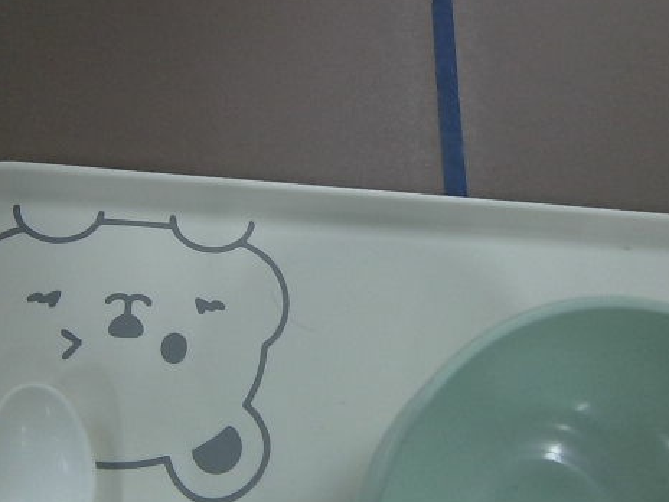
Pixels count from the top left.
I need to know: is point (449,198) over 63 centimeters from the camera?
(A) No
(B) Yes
(A)
